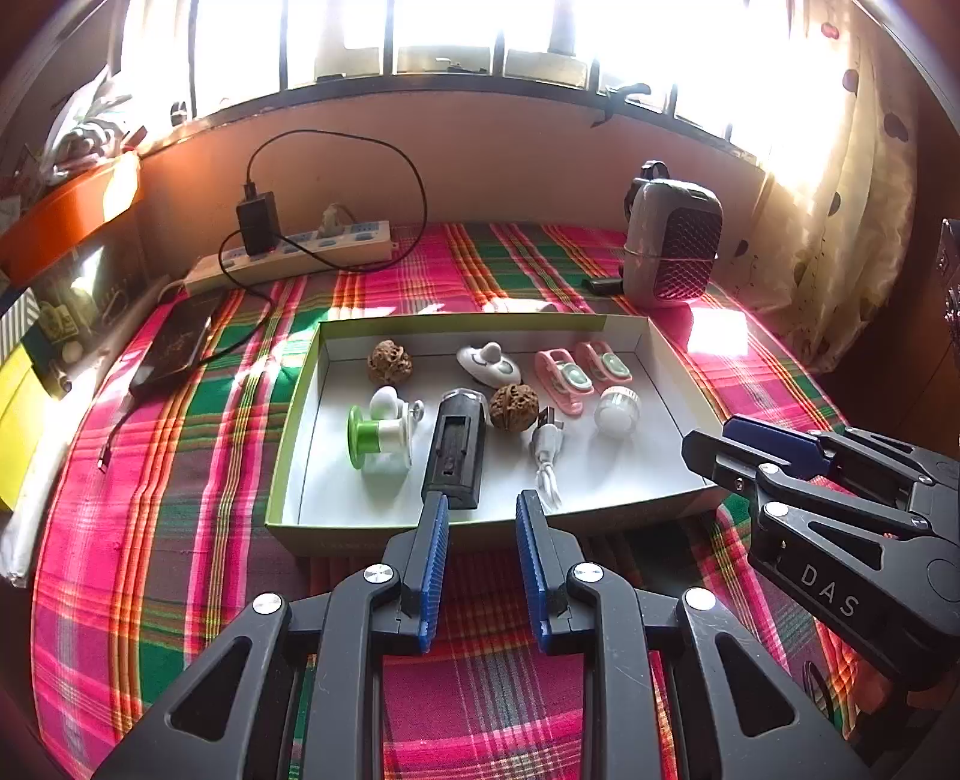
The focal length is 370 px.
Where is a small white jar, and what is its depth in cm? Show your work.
Location: (617, 411)
Edges: (609, 437), (626, 387)
Apparent size = √((626 - 609)² + (437 - 387)²) = 53 px
Real size ≈ 3.2 cm
Distance = focal length · real size / apparent size = 370 · 3.2 / 53 = 22.3 cm
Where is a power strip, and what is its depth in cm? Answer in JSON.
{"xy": [297, 257], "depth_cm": 33.8}
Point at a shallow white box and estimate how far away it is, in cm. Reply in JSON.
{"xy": [630, 480], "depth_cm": 19.9}
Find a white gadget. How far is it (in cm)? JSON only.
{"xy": [489, 365], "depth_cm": 22.4}
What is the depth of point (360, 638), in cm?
5.7
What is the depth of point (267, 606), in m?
0.06
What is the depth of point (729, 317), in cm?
35.8
